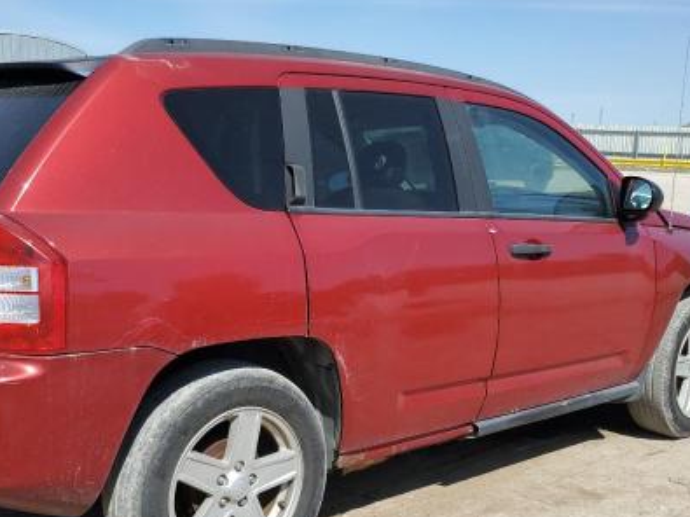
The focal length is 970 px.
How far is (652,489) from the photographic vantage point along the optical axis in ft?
14.3

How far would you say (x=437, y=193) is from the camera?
3.78 m

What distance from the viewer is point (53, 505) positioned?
9.13 feet

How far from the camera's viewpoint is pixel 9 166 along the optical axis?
2.83 meters

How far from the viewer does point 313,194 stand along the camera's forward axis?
3.33 metres

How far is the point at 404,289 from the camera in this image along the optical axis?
3.48 metres

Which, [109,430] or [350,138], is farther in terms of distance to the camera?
[350,138]

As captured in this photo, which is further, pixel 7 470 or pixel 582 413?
pixel 582 413

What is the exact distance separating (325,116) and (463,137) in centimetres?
72

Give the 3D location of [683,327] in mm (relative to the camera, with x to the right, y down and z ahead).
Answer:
(1691, 348, 4920)

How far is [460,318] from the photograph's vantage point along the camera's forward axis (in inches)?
145

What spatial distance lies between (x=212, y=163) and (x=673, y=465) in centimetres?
288

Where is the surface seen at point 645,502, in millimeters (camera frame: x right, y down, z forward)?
(1298, 1055, 4198)

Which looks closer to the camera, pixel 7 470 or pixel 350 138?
pixel 7 470

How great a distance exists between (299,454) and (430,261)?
87cm

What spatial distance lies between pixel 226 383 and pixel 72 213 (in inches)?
27.8

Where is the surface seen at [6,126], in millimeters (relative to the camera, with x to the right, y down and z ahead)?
(-1074, -419, 3037)

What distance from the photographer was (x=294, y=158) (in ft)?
10.9

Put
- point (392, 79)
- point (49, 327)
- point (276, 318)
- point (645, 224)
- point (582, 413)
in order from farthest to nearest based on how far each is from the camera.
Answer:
point (582, 413) > point (645, 224) > point (392, 79) > point (276, 318) > point (49, 327)

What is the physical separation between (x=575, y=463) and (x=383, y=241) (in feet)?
6.27

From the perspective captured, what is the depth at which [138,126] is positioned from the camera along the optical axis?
9.69 ft

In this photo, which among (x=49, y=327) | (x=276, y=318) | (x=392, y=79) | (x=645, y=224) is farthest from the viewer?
(x=645, y=224)

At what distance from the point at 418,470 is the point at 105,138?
2.35 m
